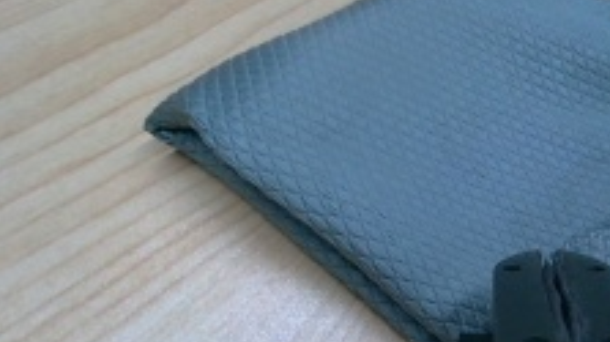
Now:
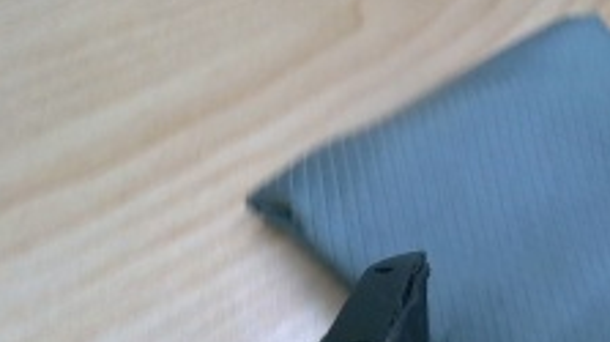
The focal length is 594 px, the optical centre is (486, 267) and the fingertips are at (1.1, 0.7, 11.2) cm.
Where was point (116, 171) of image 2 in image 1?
out of view
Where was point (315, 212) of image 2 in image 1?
[217, 124]
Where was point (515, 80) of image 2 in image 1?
out of view
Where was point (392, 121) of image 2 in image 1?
[298, 34]
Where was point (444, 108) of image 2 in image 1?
[355, 22]
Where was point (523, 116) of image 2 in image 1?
[439, 29]
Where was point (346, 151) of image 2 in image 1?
[248, 64]
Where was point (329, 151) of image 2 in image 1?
[233, 64]
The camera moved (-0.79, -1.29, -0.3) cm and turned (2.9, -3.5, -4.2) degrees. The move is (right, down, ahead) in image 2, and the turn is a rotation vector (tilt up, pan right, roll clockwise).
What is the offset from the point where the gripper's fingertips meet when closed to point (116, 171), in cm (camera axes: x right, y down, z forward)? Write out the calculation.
In image 1: out of view, so can't triangulate
Depth by eye ≈ 14.1 cm
Right of the camera = (x - centre x) · depth / focal length = (116 - 486) · 14.1 / 594 = -8.8 cm
Down from the camera = (y - centre y) · depth / focal length = (171 - 267) · 14.1 / 594 = -2.3 cm
Offset = (right, down, depth) - fingertips = (-8.8, -2.3, 14.1) - (1.1, 0.7, 11.2) = (-9.9, -3.0, 2.9) cm
Would the fingertips close on that exact spot? no
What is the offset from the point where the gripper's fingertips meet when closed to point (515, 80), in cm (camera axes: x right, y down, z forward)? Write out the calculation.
In image 1: out of view, so can't triangulate
Depth by eye ≈ 16.5 cm
Right of the camera = (x - centre x) · depth / focal length = (515 - 486) · 16.5 / 594 = 0.8 cm
Down from the camera = (y - centre y) · depth / focal length = (80 - 267) · 16.5 / 594 = -5.2 cm
Offset = (right, down, depth) - fingertips = (0.8, -5.2, 16.5) - (1.1, 0.7, 11.2) = (-0.3, -5.9, 5.3) cm
Would the fingertips close on that exact spot? no
